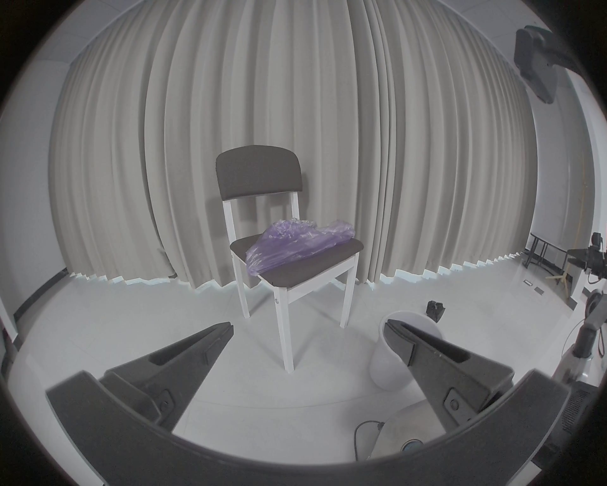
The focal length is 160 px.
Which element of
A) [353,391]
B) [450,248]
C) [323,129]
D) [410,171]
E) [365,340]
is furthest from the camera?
[450,248]

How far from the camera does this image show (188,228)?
858 millimetres

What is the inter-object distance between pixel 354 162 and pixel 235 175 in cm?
59.6

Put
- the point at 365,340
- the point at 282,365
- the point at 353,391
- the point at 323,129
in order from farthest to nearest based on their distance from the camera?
1. the point at 323,129
2. the point at 365,340
3. the point at 282,365
4. the point at 353,391

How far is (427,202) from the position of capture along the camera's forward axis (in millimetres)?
923

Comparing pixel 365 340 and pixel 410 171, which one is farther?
pixel 410 171

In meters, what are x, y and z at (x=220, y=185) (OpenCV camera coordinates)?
(-0.304, -0.212, 0.539)

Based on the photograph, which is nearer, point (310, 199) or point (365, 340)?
point (365, 340)

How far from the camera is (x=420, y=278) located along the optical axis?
109.7cm

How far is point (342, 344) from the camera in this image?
0.65m

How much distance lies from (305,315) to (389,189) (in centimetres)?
84.2

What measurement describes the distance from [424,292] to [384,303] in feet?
1.16

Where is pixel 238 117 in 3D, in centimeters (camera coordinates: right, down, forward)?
(-33.2, -64.7, 67.4)

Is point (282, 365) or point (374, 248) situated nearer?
point (282, 365)

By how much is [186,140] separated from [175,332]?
3.397 feet

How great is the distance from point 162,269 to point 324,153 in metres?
1.38

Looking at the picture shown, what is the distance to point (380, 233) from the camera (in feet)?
3.05

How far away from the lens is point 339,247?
1.714 ft

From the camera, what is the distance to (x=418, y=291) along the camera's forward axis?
95.5cm

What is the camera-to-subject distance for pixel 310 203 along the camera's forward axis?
88.5cm

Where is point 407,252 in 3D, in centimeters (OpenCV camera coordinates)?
(76.6, 6.3, 109.0)

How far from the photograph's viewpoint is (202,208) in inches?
32.34

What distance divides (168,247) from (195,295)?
375mm
